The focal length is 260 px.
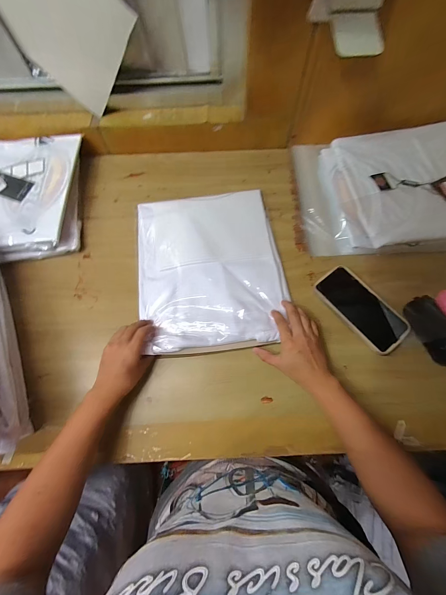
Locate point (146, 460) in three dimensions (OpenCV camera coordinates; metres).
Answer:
(-0.112, 0.237, 0.381)

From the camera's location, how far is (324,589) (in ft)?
0.57

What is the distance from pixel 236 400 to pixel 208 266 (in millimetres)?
231

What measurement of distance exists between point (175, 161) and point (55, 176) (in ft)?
0.81

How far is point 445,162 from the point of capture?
50.3cm

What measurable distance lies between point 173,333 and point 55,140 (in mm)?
492

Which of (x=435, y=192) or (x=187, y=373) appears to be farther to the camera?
(x=435, y=192)

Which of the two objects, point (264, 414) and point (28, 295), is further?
point (28, 295)

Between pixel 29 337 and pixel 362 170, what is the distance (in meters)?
0.68

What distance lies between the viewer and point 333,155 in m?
0.55

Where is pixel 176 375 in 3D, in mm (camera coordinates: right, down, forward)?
(-76, 127, 423)

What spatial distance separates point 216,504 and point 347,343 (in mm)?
305

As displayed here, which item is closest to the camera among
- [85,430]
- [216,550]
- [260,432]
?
[216,550]

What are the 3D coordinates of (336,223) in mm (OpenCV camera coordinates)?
(218, -143, 502)

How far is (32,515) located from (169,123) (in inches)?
26.01

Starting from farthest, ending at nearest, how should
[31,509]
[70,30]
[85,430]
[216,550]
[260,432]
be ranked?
[70,30], [260,432], [85,430], [31,509], [216,550]

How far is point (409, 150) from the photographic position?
1.706 feet

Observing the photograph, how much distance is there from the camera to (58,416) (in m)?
0.41

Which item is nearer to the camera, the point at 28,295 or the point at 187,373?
the point at 187,373

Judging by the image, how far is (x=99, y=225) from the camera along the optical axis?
534 millimetres

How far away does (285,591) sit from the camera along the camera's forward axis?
0.18 m

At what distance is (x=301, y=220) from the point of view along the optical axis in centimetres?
52.7

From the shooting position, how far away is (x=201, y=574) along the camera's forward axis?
18.8 centimetres
